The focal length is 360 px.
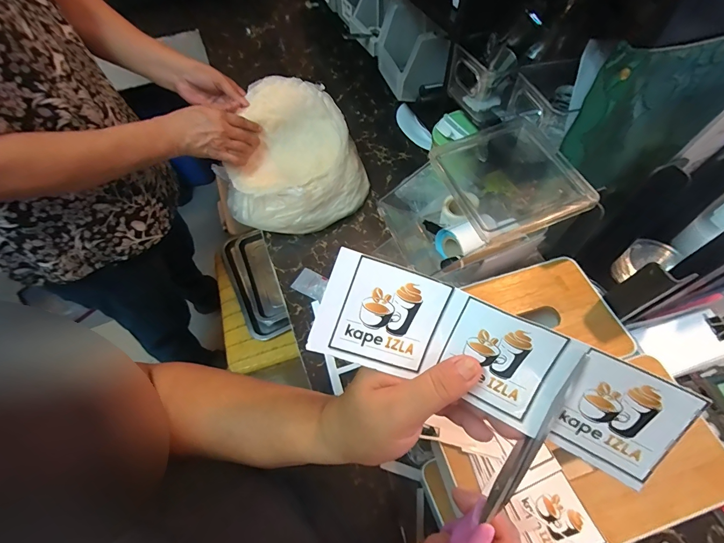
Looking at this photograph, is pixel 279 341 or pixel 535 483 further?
pixel 279 341

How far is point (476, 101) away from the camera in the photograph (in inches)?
19.77

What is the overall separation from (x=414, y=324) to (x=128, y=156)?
0.520m

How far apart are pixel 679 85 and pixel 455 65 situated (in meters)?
0.280

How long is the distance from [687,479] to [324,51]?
116.2 cm

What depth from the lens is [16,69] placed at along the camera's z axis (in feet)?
1.479

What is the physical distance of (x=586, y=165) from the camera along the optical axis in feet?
1.264

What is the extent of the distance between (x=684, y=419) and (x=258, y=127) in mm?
655

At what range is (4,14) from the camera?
18.43 inches

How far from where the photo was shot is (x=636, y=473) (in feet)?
0.605

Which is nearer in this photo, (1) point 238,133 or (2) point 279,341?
(1) point 238,133

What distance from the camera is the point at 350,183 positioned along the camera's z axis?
0.653 m

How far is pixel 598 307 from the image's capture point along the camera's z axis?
39.3 centimetres

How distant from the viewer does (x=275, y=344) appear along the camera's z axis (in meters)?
0.872

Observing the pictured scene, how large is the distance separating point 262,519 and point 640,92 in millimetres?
450

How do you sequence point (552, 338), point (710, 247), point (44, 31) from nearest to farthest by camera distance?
point (552, 338) < point (710, 247) < point (44, 31)

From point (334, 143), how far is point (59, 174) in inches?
16.08

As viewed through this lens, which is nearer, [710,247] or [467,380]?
[467,380]

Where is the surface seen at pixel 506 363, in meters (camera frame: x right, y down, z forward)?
(0.080, 0.051, 0.196)

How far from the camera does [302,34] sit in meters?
1.441

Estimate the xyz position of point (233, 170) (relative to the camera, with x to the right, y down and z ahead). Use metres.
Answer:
(-0.233, -0.183, 0.646)

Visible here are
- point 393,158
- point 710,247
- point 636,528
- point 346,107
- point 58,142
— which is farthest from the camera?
point 346,107

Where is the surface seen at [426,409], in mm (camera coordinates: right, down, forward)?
(34, 73, 187)
